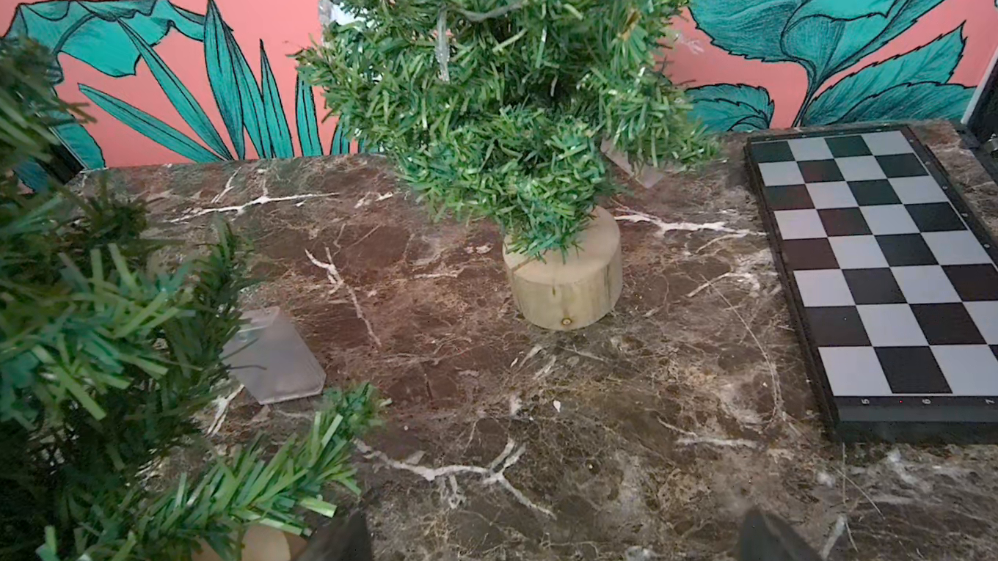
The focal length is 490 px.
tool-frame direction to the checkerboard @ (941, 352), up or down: down
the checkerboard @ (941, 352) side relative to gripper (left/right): right
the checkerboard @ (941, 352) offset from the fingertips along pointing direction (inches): 7.3
